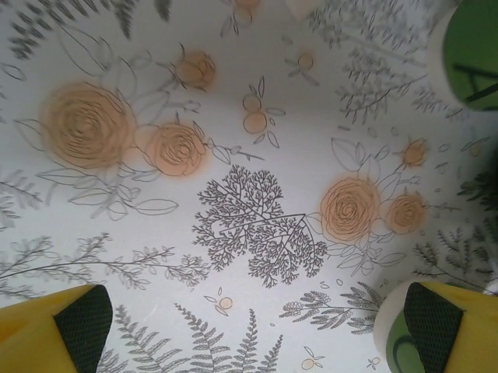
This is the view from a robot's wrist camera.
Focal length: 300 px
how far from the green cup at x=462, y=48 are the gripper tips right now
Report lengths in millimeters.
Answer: 162 millimeters
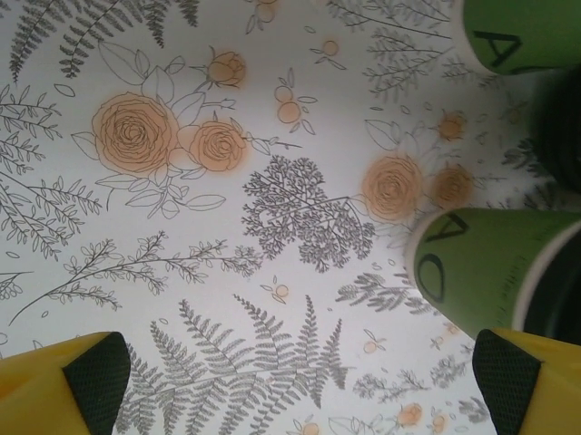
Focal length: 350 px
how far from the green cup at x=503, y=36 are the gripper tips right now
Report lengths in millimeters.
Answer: 183 millimeters
